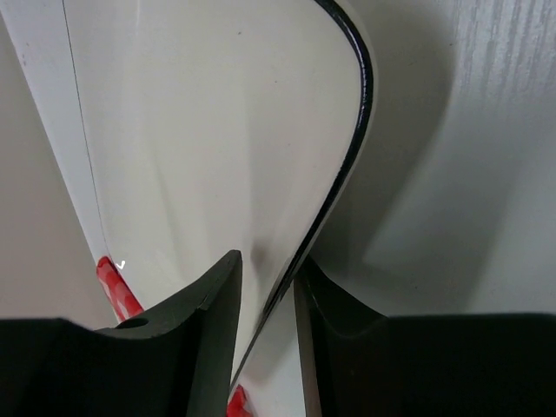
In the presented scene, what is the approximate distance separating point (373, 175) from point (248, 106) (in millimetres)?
61

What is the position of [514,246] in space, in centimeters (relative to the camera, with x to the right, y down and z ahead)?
(6.1, 0.9, 8.9)

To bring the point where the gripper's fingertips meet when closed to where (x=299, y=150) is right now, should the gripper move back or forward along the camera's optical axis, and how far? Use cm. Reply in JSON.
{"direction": "back", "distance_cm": 2.1}

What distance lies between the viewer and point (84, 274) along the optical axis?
525 millimetres

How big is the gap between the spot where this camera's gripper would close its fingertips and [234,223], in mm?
41

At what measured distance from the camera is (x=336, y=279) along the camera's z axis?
14.2cm

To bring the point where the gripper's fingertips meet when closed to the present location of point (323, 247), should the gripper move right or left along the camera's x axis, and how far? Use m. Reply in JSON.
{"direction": "right", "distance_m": 0.023}

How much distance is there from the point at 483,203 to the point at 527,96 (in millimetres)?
28

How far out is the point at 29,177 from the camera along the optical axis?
1.420 ft

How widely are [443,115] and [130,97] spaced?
0.197m

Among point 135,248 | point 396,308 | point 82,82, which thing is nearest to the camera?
point 396,308

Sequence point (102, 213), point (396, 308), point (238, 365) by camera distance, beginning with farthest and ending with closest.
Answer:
1. point (102, 213)
2. point (238, 365)
3. point (396, 308)

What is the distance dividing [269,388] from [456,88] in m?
0.217

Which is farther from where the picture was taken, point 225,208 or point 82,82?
point 82,82

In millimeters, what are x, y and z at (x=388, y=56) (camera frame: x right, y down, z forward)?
(30, -42, 93)

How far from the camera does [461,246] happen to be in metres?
0.099

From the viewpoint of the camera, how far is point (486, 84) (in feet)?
0.262

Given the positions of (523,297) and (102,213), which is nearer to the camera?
(523,297)

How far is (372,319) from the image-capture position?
7.3 cm

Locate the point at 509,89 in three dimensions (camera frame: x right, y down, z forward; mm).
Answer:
(52, -28, 77)

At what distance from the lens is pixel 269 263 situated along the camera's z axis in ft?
0.558

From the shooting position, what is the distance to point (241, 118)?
0.147 m

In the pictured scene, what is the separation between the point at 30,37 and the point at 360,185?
15.07 inches

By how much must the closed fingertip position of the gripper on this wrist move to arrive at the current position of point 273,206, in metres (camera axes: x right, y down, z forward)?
(0.002, -0.021, 0.005)

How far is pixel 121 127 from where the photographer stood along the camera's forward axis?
0.250 meters

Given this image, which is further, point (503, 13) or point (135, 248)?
point (135, 248)

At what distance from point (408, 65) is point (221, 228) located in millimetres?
134
